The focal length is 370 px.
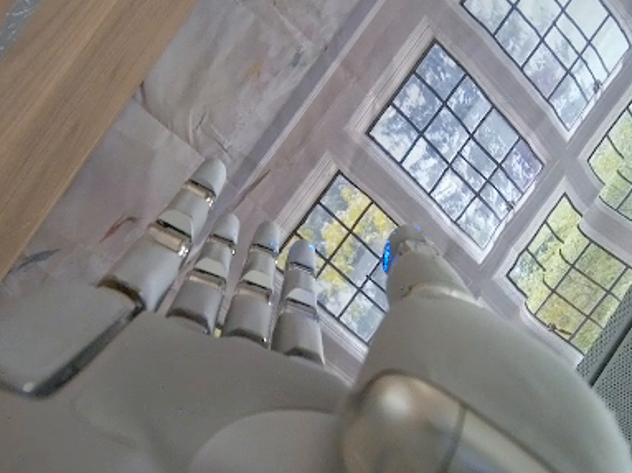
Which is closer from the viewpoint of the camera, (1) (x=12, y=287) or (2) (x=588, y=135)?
(1) (x=12, y=287)

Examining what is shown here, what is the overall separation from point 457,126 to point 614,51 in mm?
307

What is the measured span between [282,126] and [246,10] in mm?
161

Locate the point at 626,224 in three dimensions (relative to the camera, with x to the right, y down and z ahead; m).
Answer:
(0.564, -0.017, 0.760)

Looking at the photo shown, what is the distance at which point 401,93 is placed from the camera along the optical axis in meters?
0.588

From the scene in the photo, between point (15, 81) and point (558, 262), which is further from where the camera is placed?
point (558, 262)

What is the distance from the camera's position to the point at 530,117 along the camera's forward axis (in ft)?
2.148

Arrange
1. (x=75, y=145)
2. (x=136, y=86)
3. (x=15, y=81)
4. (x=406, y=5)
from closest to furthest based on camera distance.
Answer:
(x=15, y=81) → (x=75, y=145) → (x=136, y=86) → (x=406, y=5)

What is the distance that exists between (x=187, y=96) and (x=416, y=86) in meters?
0.346

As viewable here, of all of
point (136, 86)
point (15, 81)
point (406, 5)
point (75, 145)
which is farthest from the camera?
point (406, 5)

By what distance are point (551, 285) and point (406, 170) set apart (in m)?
0.379

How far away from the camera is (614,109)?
0.711 meters

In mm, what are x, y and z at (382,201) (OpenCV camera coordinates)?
(98, -49, 592)

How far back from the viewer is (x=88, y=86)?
38.1 centimetres

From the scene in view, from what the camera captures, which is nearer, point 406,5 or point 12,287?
point 12,287

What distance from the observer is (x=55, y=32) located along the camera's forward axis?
0.287 m

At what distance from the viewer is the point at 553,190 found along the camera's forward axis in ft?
2.262

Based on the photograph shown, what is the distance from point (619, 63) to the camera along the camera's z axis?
2.293ft

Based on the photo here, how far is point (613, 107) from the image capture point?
2.325ft

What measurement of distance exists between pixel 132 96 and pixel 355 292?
16.93 inches

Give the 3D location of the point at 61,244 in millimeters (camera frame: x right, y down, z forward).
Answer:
(-364, 11, 480)

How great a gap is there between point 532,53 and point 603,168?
0.794ft

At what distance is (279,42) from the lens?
54.6 centimetres
